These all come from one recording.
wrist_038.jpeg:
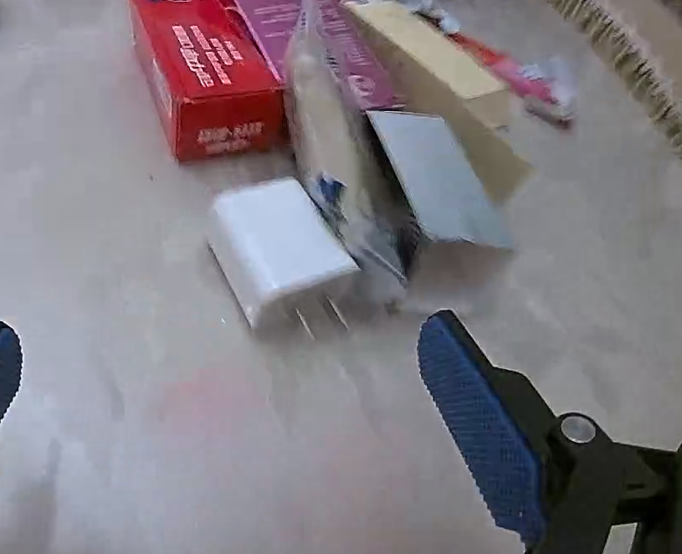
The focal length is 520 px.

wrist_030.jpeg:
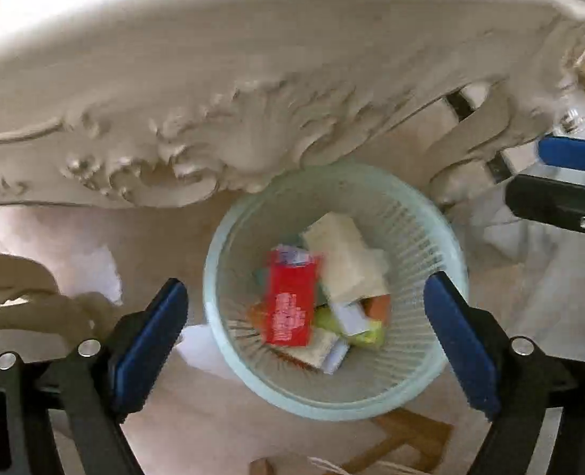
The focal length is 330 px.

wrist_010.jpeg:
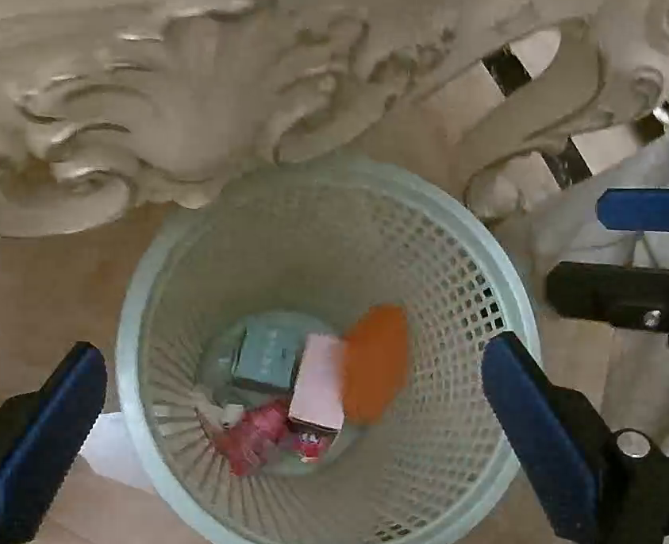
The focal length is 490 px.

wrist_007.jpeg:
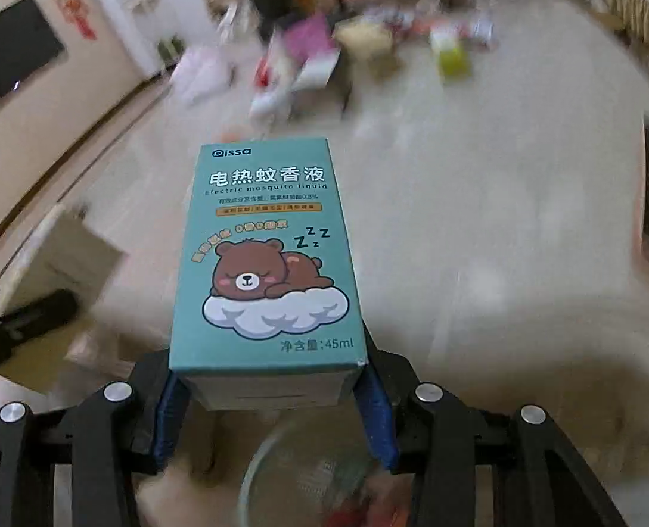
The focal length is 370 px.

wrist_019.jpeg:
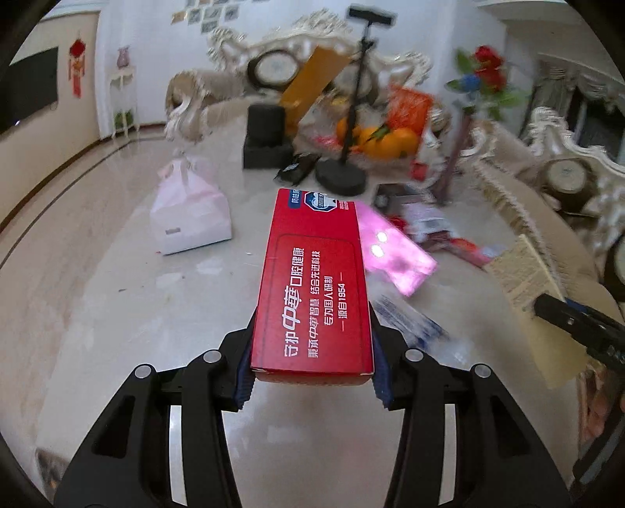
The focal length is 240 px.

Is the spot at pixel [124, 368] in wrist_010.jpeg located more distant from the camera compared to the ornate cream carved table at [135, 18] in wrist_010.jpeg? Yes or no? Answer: yes
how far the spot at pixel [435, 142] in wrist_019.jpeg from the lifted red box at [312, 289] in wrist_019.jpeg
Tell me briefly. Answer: Close to 1380 mm.
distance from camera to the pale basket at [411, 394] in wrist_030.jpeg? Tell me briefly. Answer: It's 258 mm away.
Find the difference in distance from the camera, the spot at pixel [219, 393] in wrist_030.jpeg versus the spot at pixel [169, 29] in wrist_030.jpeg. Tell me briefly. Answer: 375 mm.
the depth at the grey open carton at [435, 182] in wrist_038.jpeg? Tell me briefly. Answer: Depth: 188 mm.
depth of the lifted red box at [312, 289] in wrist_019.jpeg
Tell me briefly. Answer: 96 mm or so.
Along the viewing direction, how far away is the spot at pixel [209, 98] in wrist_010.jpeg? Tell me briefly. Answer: Looks like 151 mm.
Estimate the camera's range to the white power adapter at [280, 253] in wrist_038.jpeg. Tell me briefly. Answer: Close to 164 mm.
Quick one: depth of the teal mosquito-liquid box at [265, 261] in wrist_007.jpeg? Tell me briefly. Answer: Around 96 mm.
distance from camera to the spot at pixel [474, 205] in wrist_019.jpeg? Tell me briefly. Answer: Depth: 467 mm.
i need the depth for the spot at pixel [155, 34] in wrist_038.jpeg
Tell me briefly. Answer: It's 203 mm away.
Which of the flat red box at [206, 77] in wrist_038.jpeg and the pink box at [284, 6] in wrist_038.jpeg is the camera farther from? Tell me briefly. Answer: I think the pink box.
